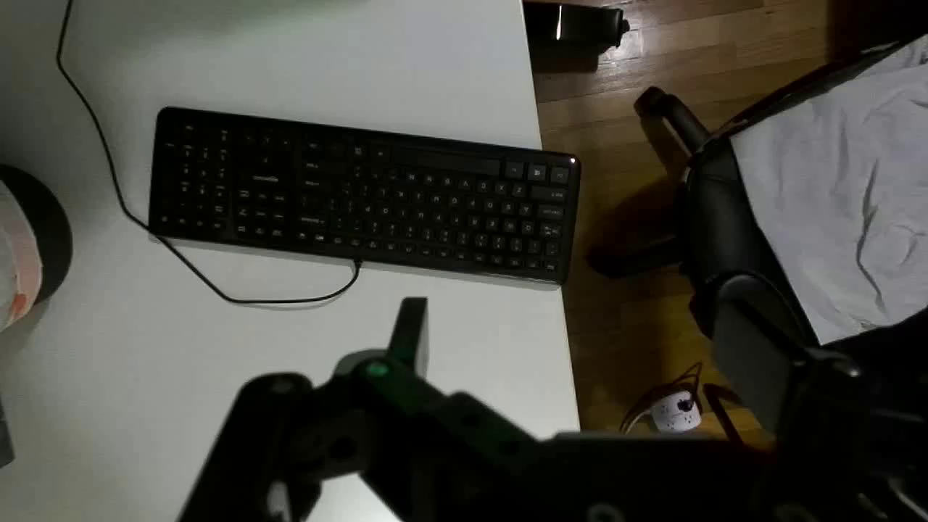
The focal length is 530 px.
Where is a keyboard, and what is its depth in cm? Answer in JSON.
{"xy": [348, 191], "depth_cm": 54.9}
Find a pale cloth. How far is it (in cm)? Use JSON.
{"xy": [834, 196], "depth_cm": 77.1}
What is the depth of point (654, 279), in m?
1.251
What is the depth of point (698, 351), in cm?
126.6
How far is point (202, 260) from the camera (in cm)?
58.6
